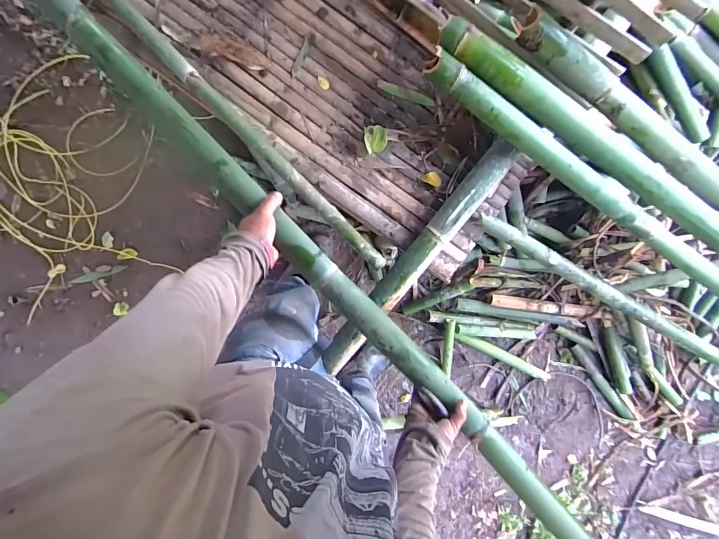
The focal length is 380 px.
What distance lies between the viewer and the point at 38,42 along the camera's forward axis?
1.319 meters

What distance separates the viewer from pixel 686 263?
3.072ft

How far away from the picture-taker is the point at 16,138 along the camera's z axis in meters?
1.333

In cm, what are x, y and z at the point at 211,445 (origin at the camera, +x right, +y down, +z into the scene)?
(-9.0, 10.7, 23.3)

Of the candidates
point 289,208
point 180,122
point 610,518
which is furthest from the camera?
point 610,518

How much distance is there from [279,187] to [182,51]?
0.532 metres

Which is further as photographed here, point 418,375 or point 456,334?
point 456,334

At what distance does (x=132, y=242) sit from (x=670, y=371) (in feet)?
6.800

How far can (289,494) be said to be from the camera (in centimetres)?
25.2

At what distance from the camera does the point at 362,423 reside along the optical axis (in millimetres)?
454

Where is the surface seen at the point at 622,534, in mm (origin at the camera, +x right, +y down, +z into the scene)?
(1013, 1022, 1473)

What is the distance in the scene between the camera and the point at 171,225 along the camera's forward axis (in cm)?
139.5

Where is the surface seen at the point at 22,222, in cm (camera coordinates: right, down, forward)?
(-117.8, -16.3, 134.1)

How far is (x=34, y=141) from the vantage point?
1338 millimetres

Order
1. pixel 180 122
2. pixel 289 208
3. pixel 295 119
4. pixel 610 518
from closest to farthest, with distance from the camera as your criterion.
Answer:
pixel 180 122, pixel 295 119, pixel 289 208, pixel 610 518

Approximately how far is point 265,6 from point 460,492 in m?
1.675

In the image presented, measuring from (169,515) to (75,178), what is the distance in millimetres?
1570

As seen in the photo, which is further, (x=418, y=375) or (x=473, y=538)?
(x=473, y=538)

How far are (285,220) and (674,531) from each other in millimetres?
1915

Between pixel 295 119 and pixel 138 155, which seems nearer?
pixel 295 119

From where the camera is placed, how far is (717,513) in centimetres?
150.9

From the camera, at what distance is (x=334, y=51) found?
85.9cm

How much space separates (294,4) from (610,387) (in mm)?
1658
